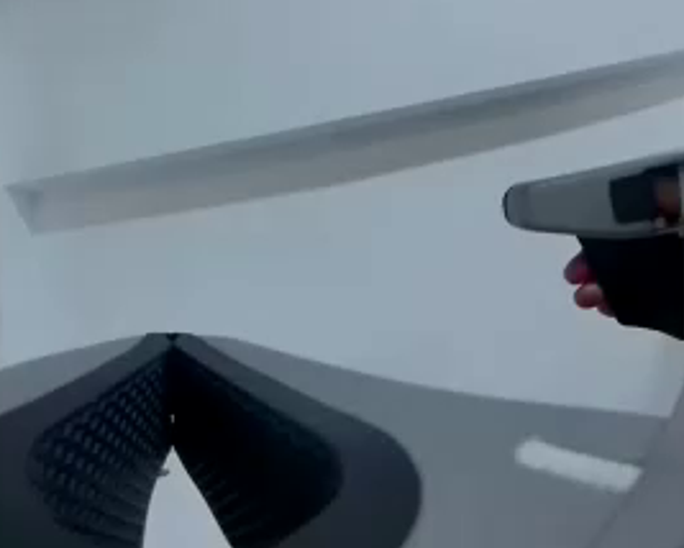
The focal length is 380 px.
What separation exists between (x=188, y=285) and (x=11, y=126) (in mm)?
745

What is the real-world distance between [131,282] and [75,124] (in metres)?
0.512

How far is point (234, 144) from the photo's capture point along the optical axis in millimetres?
976

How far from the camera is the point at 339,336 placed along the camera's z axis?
118.2 cm

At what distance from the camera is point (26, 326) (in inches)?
36.23

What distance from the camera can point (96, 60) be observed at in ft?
2.766

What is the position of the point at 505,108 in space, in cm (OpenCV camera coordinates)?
(57.9, -50.3, 129.3)

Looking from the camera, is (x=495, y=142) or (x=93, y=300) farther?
(x=495, y=142)

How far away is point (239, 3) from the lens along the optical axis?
3.051ft

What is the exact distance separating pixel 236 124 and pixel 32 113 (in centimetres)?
64.3

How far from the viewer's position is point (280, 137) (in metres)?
1.032

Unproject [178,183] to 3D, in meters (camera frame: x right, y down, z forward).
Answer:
(-0.475, -0.258, 1.067)

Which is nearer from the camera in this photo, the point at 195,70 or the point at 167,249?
the point at 195,70

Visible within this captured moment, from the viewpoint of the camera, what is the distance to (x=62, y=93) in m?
0.828

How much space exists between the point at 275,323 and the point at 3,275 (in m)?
0.791

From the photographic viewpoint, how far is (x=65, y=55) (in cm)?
81.8

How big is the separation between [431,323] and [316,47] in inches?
33.70

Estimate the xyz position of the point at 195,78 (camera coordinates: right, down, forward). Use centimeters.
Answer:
(-37.1, -53.0, 91.4)

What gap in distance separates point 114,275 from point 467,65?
1.218 m

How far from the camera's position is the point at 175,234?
1074 mm
